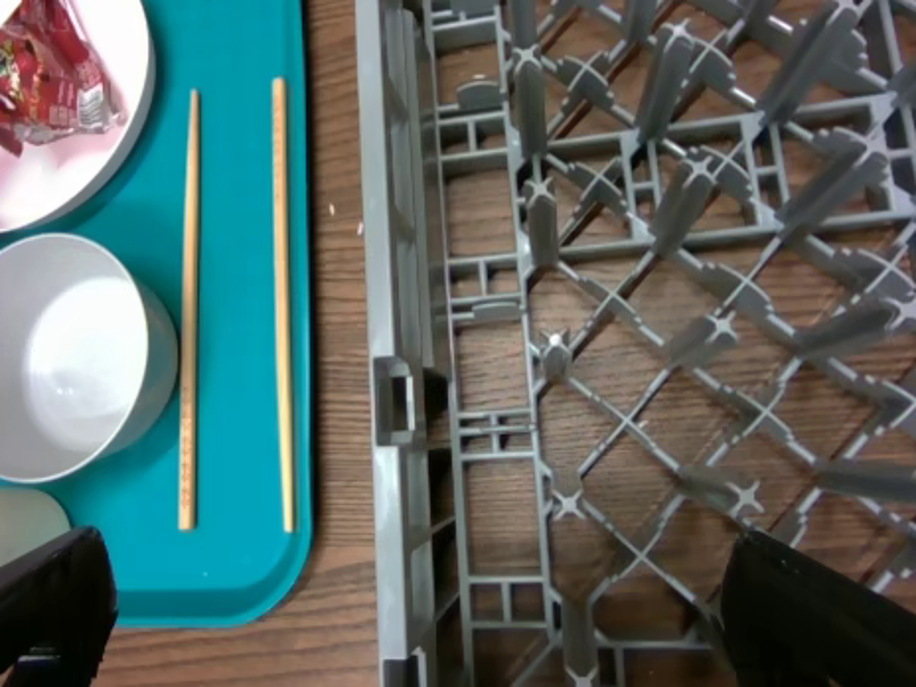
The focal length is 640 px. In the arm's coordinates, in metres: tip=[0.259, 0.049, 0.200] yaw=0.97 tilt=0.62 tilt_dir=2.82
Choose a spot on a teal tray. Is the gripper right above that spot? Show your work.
Teal tray: pixel (233, 567)
Going straight down, the gripper lands at: (503, 477)
Offset right in the picture: about -0.133 m
Offset up in the picture: about -0.046 m
Picture right, in the arm's axes = (cos(yaw), sin(yaw)) = (cos(0.97), sin(0.97)) = (0.565, 0.825)
Picture up, in the arm's axes = (-sin(yaw), cos(yaw)) = (-0.825, 0.565)
Move = offset right * picture right + offset up * picture up = -0.133 * (0.565, 0.825) + (-0.046) * (-0.825, 0.565) = (-0.037, -0.136) m
Target = tip + move = (0.259, 0.049) + (-0.037, -0.136) = (0.222, -0.087) m
Length of the move = sqrt((-0.037)^2 + (-0.136)^2) = 0.141 m
Lined up (within 0.02 m)? 0.141 >= 0.02, so no
